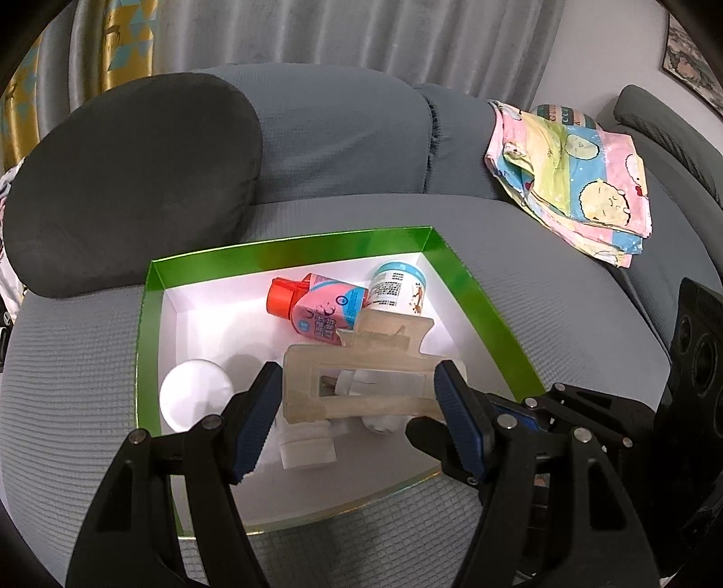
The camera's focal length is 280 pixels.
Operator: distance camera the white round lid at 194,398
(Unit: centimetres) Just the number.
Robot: 11.5
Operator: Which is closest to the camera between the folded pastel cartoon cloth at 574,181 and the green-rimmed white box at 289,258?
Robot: green-rimmed white box
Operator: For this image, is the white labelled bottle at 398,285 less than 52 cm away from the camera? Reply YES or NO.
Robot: YES
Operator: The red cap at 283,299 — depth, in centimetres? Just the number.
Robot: 21.9
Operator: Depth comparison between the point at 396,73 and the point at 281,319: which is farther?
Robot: point at 396,73
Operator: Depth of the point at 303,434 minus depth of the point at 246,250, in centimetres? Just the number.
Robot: -5.3
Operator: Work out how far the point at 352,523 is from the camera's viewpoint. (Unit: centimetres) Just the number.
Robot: 14.9
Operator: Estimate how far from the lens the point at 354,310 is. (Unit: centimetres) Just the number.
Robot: 21.4
